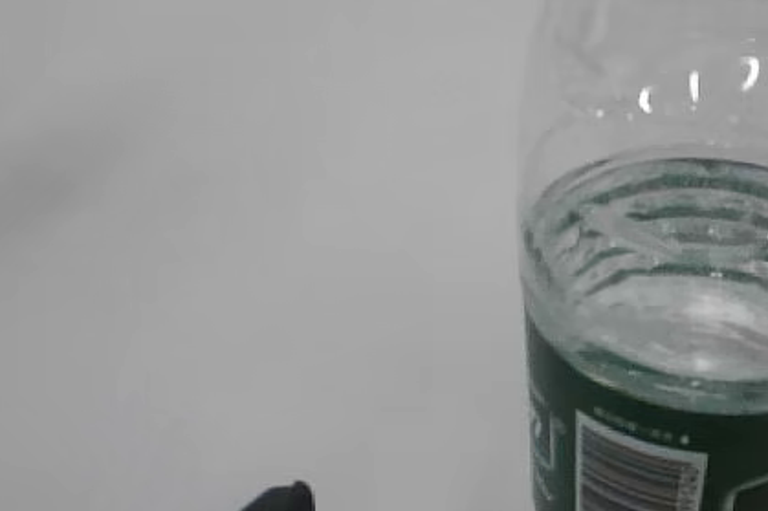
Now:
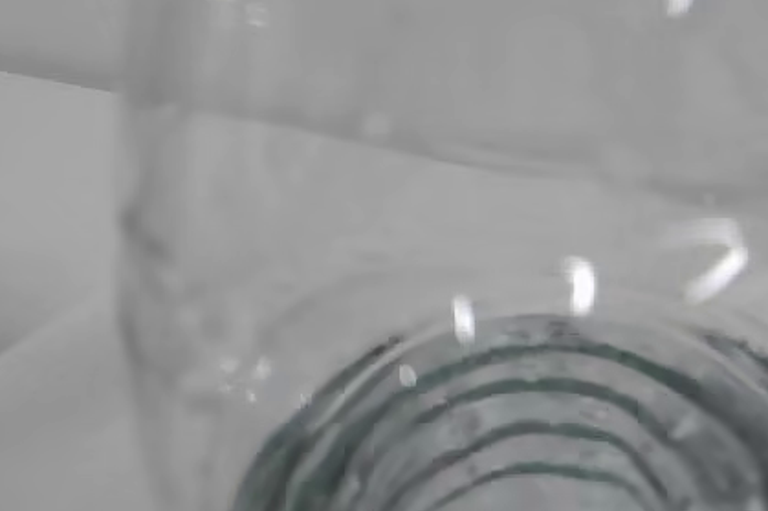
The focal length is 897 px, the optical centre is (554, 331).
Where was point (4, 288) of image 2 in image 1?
out of view
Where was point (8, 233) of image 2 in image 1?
out of view
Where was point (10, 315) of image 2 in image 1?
out of view
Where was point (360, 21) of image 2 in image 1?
out of view
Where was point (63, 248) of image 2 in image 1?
out of view
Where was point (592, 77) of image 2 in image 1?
out of view
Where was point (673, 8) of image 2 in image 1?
out of view
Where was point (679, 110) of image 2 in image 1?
out of view
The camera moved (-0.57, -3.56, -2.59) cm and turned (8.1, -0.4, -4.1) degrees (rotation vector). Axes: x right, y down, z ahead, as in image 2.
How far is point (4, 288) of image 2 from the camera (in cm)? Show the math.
Same point in image 1: out of view, so can't triangulate
Depth by eye ~ 39.3 cm
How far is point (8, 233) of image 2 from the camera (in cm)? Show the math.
Same point in image 1: out of view, so can't triangulate
Depth by eye ~ 43.1 cm
